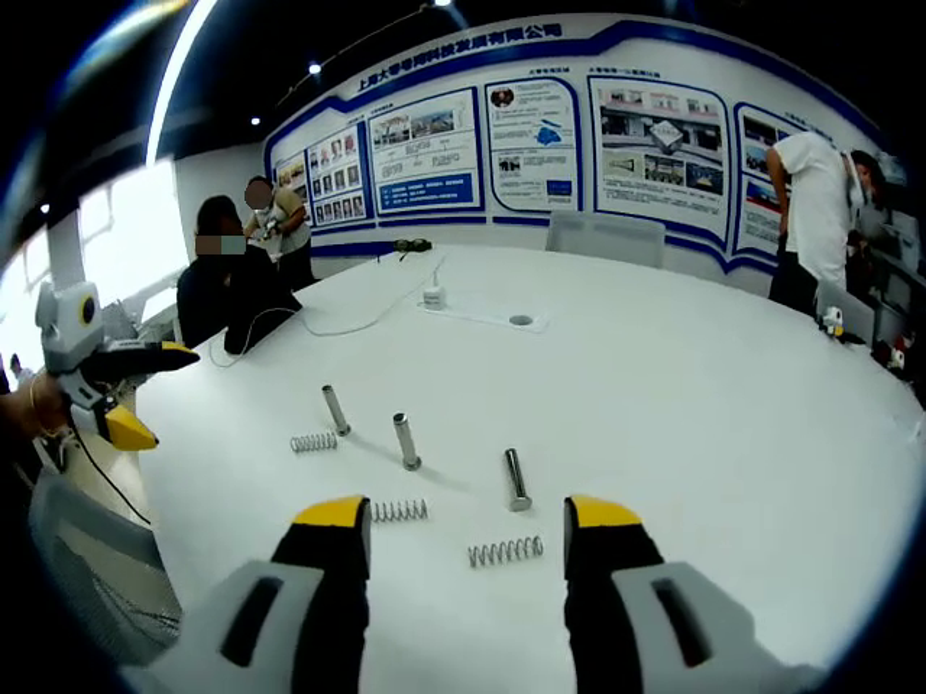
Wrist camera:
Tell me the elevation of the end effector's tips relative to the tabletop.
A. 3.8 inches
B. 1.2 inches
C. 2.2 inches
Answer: A
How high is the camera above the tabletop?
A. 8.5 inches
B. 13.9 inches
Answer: A
